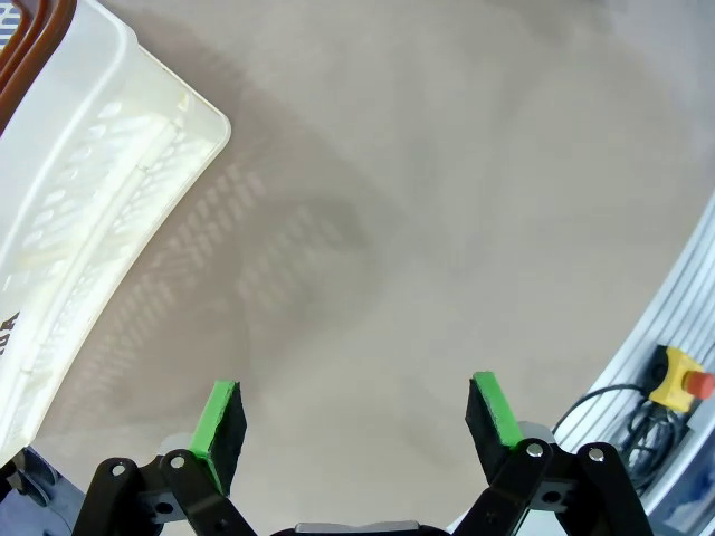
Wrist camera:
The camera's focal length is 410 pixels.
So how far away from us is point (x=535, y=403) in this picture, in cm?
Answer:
31.8
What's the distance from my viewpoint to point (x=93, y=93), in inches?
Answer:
4.0
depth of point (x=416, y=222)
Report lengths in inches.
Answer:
11.2
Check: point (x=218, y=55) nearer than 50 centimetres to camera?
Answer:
Yes
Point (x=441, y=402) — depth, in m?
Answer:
0.311
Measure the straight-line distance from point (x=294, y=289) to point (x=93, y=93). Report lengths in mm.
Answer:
203
